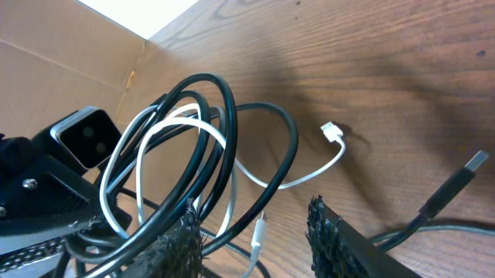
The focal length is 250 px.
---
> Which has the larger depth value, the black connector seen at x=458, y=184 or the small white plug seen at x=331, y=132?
the small white plug
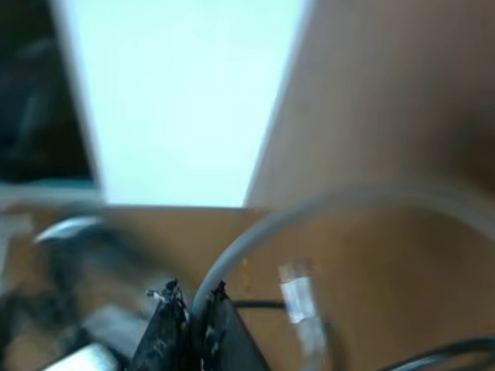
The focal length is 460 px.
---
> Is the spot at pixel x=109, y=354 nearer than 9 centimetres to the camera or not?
no
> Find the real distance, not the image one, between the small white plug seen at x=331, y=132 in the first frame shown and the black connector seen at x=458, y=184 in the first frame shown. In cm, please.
10 centimetres
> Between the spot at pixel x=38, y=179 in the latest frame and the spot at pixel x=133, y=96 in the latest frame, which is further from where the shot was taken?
the spot at pixel x=38, y=179 in the latest frame
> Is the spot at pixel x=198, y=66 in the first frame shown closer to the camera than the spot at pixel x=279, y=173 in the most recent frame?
yes
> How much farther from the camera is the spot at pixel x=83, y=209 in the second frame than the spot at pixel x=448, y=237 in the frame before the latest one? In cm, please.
97 centimetres
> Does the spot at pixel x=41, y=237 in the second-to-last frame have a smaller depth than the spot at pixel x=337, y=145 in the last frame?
yes
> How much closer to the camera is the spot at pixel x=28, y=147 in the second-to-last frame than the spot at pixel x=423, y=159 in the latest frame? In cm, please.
20 centimetres
